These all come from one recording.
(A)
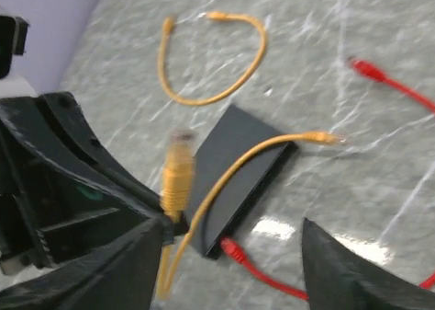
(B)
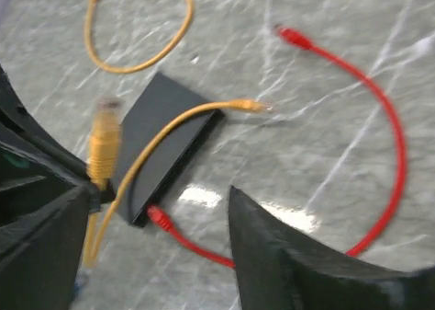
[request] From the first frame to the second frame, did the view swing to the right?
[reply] yes
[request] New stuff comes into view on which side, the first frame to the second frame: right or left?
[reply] right
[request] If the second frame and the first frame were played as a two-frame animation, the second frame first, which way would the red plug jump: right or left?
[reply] right
